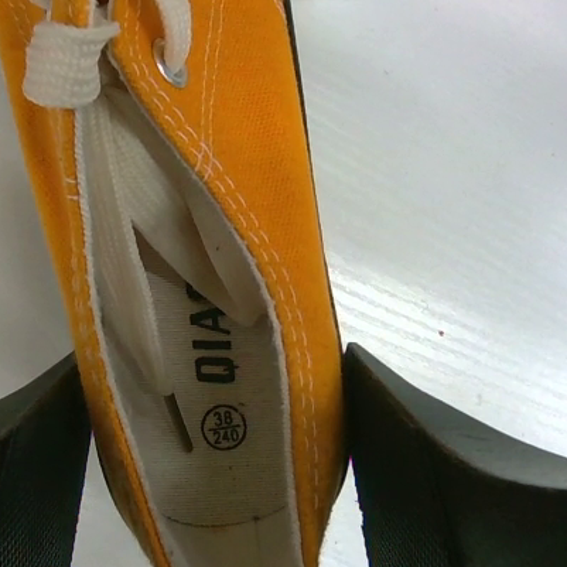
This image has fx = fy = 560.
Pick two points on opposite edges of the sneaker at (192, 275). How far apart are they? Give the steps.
Physical span ≈ 5.1 cm
Edges: (64, 294), (323, 256)
Apparent span = √((323 − 64)² + (294 − 256)²) = 262 px
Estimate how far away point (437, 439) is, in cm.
8.5
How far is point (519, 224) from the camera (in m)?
0.206
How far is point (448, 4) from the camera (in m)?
0.205
